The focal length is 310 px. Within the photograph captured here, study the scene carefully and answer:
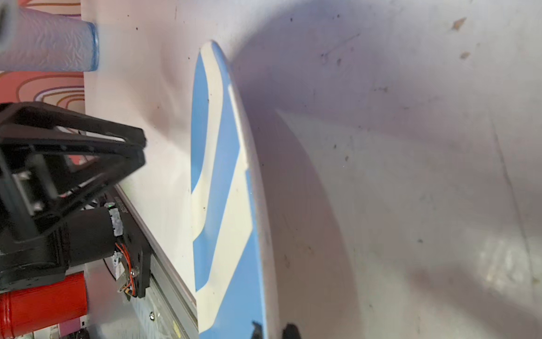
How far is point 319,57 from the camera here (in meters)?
0.134

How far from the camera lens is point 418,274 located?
4.46 inches

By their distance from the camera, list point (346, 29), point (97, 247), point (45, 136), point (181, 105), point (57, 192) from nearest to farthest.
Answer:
1. point (346, 29)
2. point (45, 136)
3. point (57, 192)
4. point (181, 105)
5. point (97, 247)

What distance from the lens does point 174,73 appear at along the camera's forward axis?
259mm

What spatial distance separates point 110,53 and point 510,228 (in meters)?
0.450

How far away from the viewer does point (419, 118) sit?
10.5cm

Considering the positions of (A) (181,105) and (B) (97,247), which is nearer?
(A) (181,105)

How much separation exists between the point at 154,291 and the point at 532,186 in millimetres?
363

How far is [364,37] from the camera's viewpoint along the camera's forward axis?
0.116 m

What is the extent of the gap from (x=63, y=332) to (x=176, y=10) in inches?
32.55

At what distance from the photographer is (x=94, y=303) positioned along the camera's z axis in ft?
2.197

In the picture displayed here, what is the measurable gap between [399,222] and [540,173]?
0.149ft

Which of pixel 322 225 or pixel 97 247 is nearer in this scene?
pixel 322 225

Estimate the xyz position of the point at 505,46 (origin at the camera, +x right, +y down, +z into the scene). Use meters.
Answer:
(0.064, -0.032, 0.084)

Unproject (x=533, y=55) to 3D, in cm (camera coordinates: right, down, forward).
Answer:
(6.9, -2.8, 8.0)

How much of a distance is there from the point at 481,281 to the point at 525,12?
7.4cm

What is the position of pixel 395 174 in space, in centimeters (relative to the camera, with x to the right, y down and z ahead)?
(4.6, 0.2, 11.5)

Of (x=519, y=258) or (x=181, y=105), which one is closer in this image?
(x=519, y=258)

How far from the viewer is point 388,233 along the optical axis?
12.0 cm

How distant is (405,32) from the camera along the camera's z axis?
4.10 inches

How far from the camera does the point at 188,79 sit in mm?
239

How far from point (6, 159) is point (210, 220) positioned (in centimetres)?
12.1

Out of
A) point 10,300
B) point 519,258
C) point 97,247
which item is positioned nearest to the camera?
point 519,258
